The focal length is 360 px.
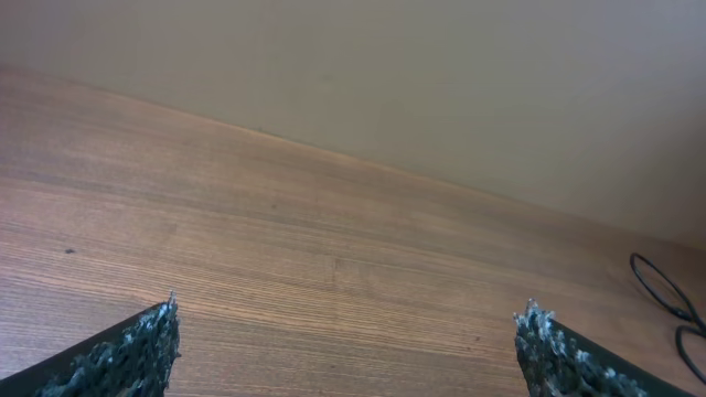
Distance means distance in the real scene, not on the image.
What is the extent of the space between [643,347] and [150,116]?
724mm

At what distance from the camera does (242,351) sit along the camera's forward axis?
10.43 inches

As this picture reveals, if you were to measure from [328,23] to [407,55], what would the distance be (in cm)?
13.0

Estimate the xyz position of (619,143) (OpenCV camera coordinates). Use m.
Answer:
(0.499, -0.105, 0.667)

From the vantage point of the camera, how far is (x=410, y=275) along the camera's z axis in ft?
1.328

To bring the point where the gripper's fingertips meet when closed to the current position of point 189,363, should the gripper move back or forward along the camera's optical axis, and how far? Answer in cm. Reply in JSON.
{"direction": "forward", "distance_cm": 15.0}

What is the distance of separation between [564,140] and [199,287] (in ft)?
2.142

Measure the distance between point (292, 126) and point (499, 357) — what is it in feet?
1.475

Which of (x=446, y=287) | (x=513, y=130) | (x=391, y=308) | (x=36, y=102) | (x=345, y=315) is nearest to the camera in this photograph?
(x=345, y=315)

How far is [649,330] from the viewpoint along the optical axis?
46.8cm

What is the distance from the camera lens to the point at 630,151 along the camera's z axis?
2.224ft

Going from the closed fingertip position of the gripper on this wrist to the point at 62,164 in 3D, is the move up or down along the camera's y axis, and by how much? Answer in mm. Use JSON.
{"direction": "up", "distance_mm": 70}

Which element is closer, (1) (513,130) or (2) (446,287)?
(2) (446,287)

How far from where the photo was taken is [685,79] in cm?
61.3

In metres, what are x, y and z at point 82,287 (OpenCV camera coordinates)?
(-0.204, 0.066, 0.266)

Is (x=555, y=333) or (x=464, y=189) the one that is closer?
(x=555, y=333)

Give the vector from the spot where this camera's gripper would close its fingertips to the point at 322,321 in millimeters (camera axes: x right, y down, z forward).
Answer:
(-27, 73, 217)

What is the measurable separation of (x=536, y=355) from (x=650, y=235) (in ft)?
3.100

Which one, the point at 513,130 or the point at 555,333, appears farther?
the point at 513,130

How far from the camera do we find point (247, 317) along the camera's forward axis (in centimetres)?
29.1

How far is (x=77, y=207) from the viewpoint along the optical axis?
33.0 centimetres

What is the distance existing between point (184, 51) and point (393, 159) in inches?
14.73

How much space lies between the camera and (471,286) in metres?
0.425

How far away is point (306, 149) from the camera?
0.600m

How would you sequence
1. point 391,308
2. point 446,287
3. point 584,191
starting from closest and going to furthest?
point 391,308 → point 446,287 → point 584,191

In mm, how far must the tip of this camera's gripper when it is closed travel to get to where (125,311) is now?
241

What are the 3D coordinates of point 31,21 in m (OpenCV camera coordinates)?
(-0.446, -0.246, 0.491)
